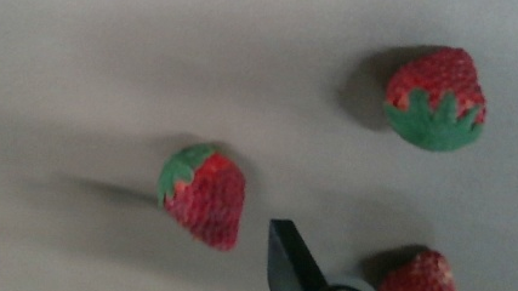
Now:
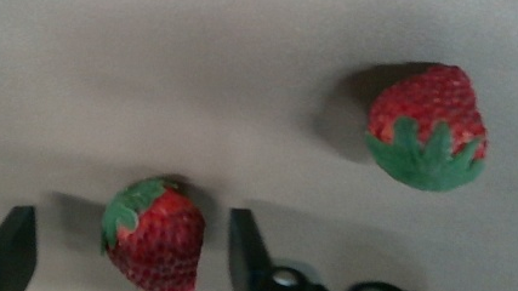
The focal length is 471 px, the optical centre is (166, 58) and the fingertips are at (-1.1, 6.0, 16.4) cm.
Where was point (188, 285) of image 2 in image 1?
[233, 230]
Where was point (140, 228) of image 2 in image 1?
[195, 181]
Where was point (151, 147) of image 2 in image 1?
[194, 119]
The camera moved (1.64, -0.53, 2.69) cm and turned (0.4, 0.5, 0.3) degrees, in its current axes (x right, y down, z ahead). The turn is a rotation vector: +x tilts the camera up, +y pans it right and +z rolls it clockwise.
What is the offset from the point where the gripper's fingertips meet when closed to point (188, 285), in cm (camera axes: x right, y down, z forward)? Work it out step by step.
Match in image 1: (233, 230)
Lens distortion: small
Without the rotation = (233, 230) rotated by (-0.4, -0.5, -0.3) degrees = (230, 233)
Disparity in y = 233 - 285 = -52 px
Pixels from centre = 233 - 58 = 175 px
Depth = (focal length * move down - pixels from centre * move ahead) / disparity = (471 * (-0.53) - 175 * 2.69) / (-52) = (-249.63 - 470.75) / (-52) = -720.38 / (-52) = 13.9 cm
Right of the camera = (x - centre x) * depth / focal length = (188 - 166) * 13.9 / 471 = 0.6 cm
Down from the camera = (y - centre y) * depth / focal length = (285 - 58) * 13.9 / 471 = 6.7 cm
From the fingertips = (right, down, depth) - fingertips = (0.6, 6.7, 13.9) - (-1.1, 6.0, 16.4) = (1.7, 0.7, -2.5) cm
Is that point where the fingertips would close? maybe
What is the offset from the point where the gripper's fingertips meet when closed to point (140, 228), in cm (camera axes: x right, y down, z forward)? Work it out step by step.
Match in image 1: (195, 181)
Lens distortion: small
Without the rotation = (195, 181) rotated by (-0.4, -0.5, -0.3) degrees = (192, 184)
Disparity in x = 192 - 140 = 52 px
Pixels from centre = 192 - 166 = 26 px
Depth = (focal length * move right - pixels from centre * move ahead) / disparity = (471 * 1.64 - 26 * 2.69) / 52 = (772.44 - 69.94) / 52 = 702.5 / 52 = 13.5 cm
Right of the camera = (x - centre x) * depth / focal length = (140 - 166) * 13.5 / 471 = -0.7 cm
Down from the camera = (y - centre y) * depth / focal length = (228 - 58) * 13.5 / 471 = 4.9 cm
From the fingertips = (right, down, depth) - fingertips = (-0.7, 4.9, 13.5) - (-1.1, 6.0, 16.4) = (0.4, -1.1, -2.9) cm
Is that point where the fingertips would close? maybe
